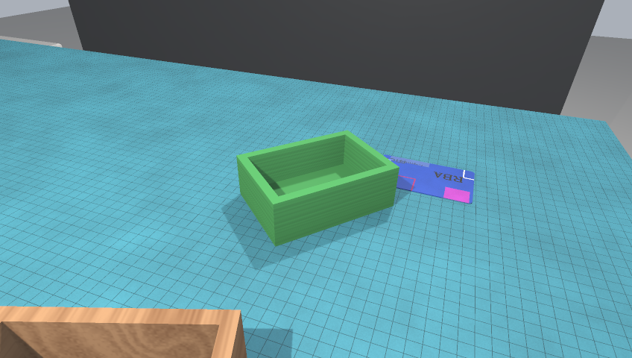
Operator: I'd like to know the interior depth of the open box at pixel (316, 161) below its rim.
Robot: 30 millimeters
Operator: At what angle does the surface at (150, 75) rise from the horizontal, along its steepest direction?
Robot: 0 deg
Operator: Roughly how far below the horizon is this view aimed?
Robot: 33 deg
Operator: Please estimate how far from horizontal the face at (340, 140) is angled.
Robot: 89 deg
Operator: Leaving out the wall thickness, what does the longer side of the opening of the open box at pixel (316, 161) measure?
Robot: 90 millimeters
